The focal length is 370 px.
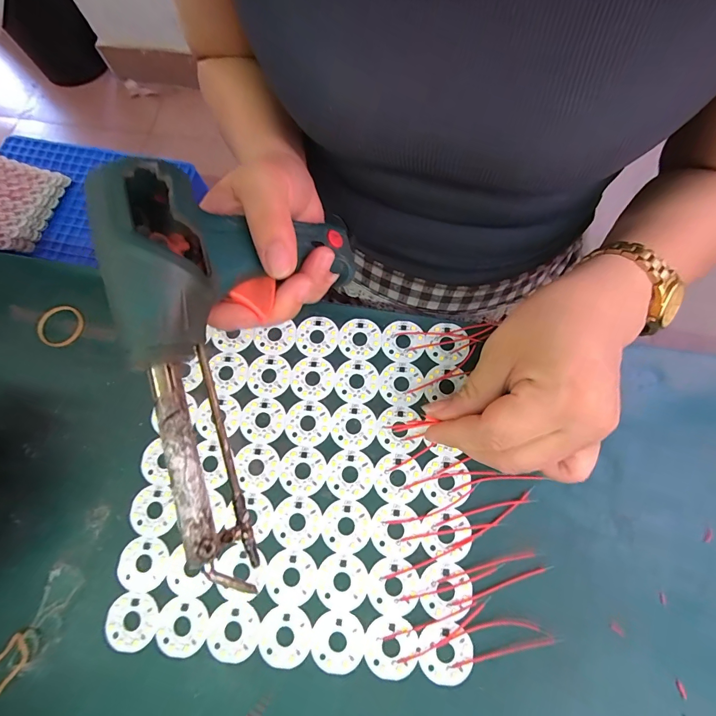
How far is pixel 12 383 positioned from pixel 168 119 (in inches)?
53.45

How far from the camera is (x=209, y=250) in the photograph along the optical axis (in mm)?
178

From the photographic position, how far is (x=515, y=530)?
22.5cm

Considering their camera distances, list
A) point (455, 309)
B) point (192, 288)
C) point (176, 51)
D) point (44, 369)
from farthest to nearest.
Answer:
1. point (176, 51)
2. point (455, 309)
3. point (44, 369)
4. point (192, 288)

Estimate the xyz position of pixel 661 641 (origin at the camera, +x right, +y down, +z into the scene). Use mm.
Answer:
(173, 162, 212)

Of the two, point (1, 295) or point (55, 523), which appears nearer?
point (55, 523)

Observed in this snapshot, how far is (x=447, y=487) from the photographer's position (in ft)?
0.78

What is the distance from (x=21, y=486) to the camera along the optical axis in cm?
24.7

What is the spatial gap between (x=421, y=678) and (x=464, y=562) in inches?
2.58

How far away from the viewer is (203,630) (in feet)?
0.72

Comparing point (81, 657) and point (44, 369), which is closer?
point (81, 657)

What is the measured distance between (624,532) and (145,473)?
30.6 centimetres

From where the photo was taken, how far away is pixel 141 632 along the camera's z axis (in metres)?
0.22

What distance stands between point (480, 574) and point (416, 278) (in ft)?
0.76

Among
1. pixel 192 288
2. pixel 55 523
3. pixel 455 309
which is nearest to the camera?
pixel 192 288

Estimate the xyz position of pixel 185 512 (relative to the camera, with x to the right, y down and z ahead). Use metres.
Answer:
(-0.070, 0.063, 0.151)

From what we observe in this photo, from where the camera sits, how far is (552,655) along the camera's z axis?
0.21 metres

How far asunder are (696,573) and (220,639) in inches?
11.18

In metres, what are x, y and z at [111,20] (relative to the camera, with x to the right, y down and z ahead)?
(-0.781, -1.066, 1.176)

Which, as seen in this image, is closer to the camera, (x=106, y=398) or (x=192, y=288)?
(x=192, y=288)

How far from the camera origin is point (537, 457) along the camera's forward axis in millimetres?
178

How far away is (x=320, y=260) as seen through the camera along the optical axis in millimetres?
214

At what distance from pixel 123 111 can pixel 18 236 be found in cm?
78.5
